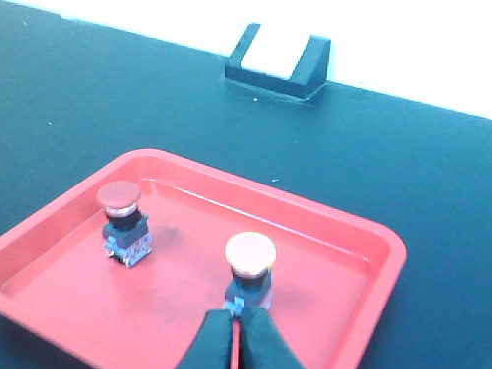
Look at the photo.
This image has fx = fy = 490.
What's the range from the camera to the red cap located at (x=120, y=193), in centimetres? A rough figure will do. 43 centimetres.
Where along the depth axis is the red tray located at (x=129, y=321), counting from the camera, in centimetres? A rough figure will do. 42 centimetres.
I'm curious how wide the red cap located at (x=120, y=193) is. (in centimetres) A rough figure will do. 4 centimetres.
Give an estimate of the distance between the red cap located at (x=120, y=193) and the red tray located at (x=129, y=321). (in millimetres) 111 millimetres.
